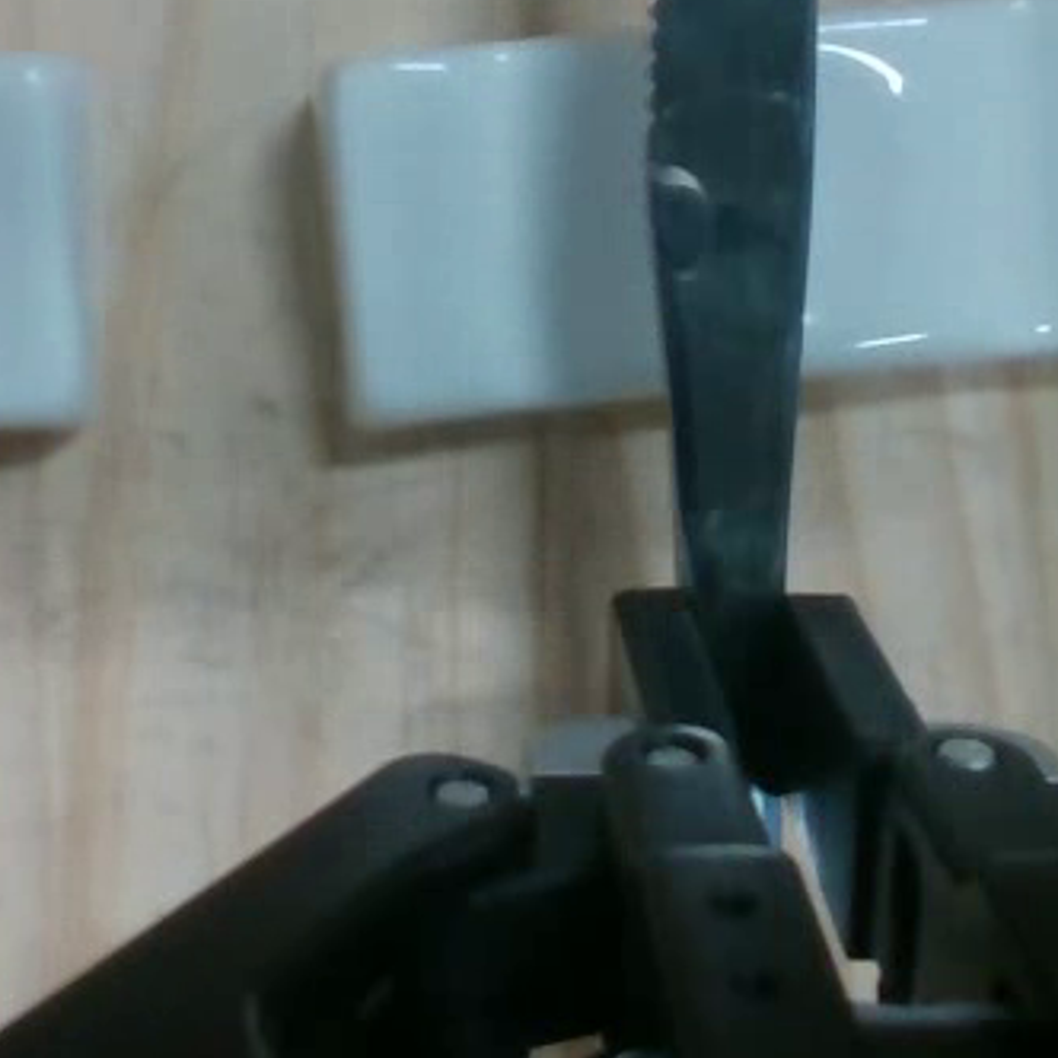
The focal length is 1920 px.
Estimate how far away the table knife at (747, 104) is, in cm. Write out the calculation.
True span ≈ 1.5 cm
Endpoints: (652, 101), (814, 107)
Apparent span = √((814 − 652)² + (107 − 101)²) = 162 px
Depth = focal length × true span / apparent span = 1920 × 1.5 / 162 = 17.8 cm
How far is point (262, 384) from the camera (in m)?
0.23
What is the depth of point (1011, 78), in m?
0.22
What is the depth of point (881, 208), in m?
0.22
